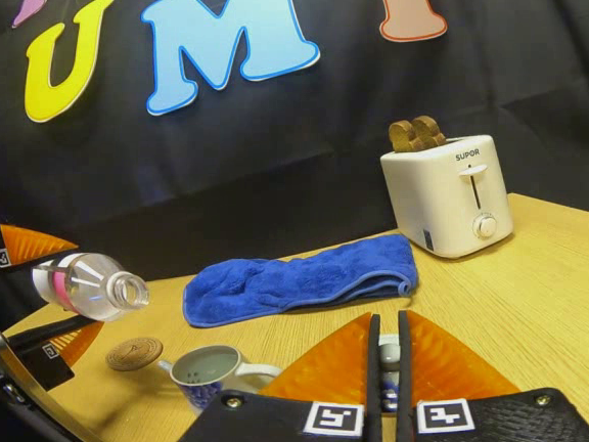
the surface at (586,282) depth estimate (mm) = 211
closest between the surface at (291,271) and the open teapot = open teapot
